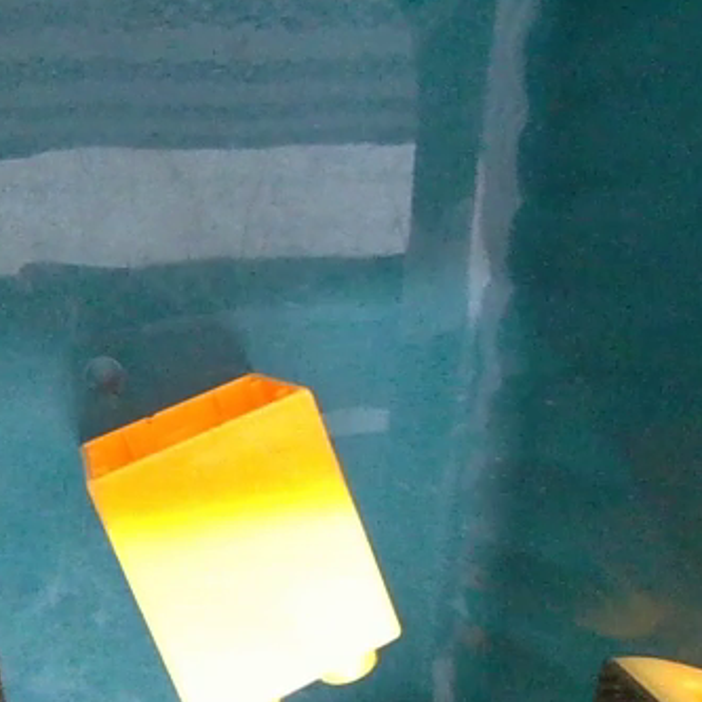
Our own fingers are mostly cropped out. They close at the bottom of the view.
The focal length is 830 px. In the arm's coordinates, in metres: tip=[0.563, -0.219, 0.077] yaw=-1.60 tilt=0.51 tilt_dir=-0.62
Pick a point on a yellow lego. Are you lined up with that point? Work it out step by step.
Yellow lego: at (245, 555)
Going straight down, the gripper lands at: (257, 643)
Gap right in the picture ≈ -0.002 m
Gap up in the picture ≈ 0.012 m
Picture right, in the arm's axes = (cos(yaw), sin(yaw)) = (cos(-1.60), sin(-1.60)) = (-0.029, -1.000)
Picture up, in the arm's axes = (-sin(yaw), cos(yaw)) = (1.000, -0.029)
Move = gap right × picture right + gap up × picture up = -0.002 × (-0.029, -1.000) + 0.012 × (1.000, -0.029) = (0.012, 0.002) m
New position = tip + move = (0.563, -0.219) + (0.012, 0.002) = (0.575, -0.217) m
Length of the move = √(0.012² + 0.002²) = 0.012 m
Lined up (within 0.02 m)? 0.012 < 0.02, so yes
